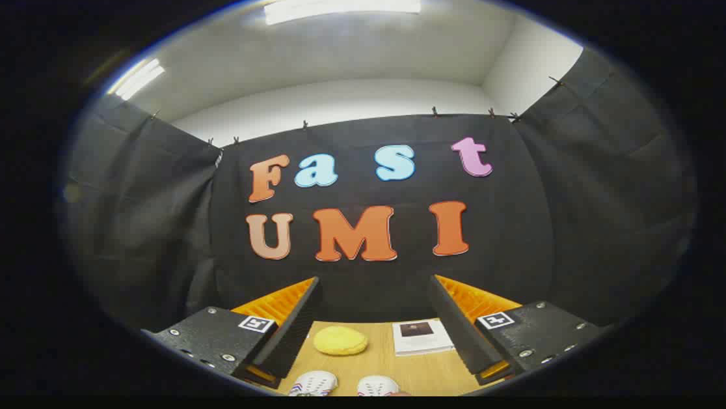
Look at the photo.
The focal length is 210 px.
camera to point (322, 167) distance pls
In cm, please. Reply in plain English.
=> Approximately 100.1cm.
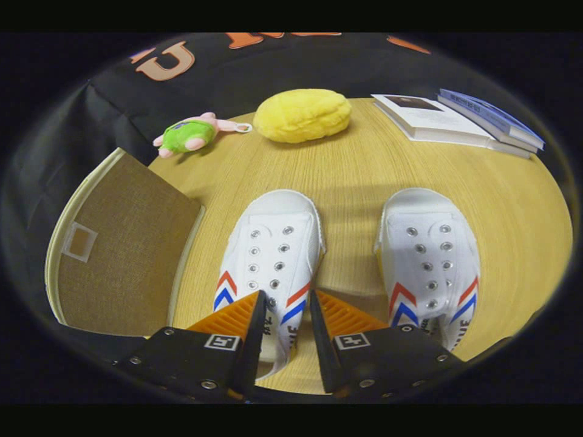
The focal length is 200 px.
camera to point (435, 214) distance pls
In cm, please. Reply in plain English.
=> Approximately 12.8cm.
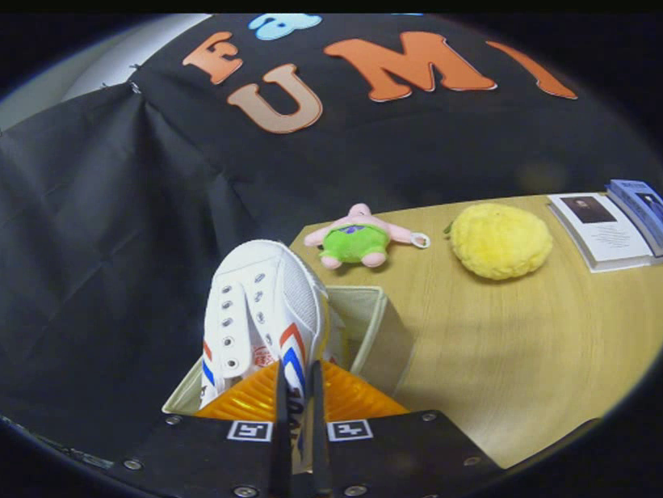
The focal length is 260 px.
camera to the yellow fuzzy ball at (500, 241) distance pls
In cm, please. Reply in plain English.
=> Approximately 31.4cm.
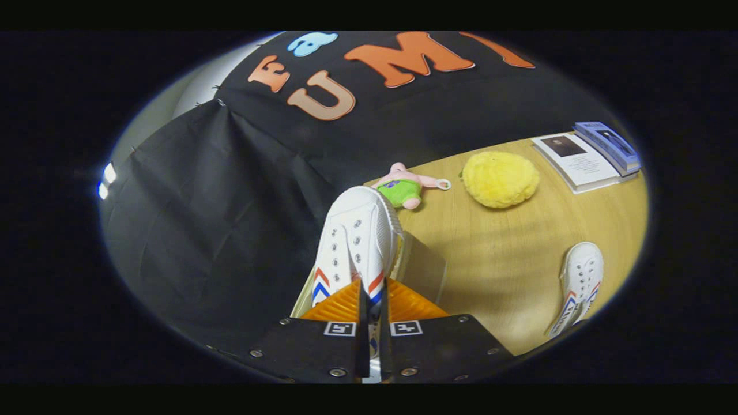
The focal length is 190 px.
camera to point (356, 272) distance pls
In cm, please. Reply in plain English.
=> Approximately 13.1cm.
